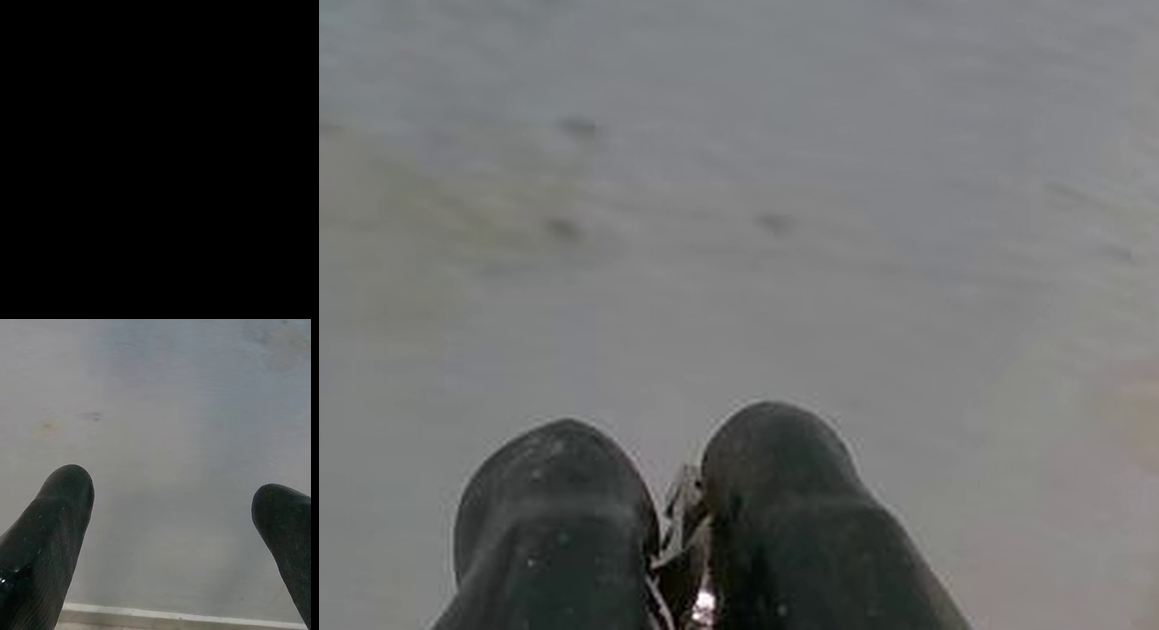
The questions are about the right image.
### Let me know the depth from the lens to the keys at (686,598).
Approximately 7.9 centimeters.

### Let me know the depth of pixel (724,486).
Approximately 8.5 centimeters.

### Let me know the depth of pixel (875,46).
Approximately 26.4 centimeters.

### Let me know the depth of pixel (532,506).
Approximately 7.6 centimeters.

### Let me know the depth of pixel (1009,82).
Approximately 26.4 centimeters.

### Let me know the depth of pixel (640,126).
Approximately 27.7 centimeters.

